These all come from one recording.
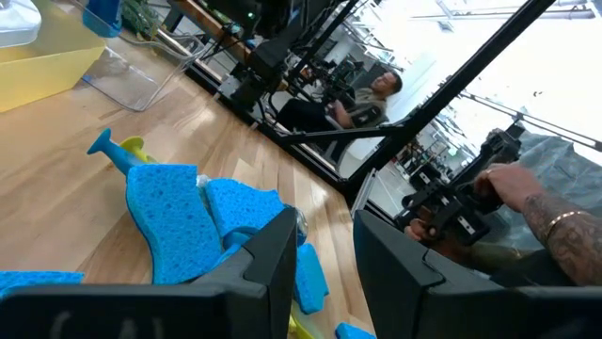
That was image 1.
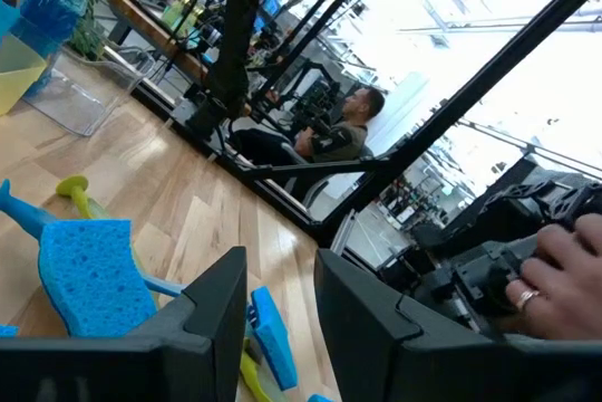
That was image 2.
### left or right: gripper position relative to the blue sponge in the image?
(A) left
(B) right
B

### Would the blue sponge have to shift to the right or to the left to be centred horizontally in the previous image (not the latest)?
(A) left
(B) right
B

